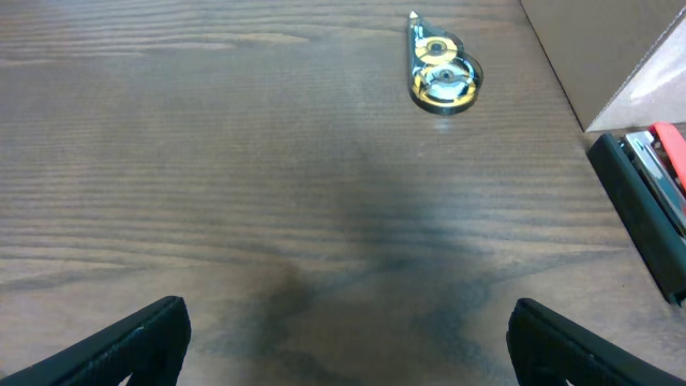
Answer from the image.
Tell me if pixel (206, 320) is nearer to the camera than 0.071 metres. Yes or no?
No.

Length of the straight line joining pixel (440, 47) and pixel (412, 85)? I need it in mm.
Approximately 33 millimetres.

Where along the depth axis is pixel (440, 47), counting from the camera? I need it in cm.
Approximately 23.5 centimetres.

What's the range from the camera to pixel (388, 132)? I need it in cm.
Approximately 22.4 centimetres.

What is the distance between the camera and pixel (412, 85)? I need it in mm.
Approximately 231 millimetres.

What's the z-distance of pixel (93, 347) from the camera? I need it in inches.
Approximately 2.6 inches.

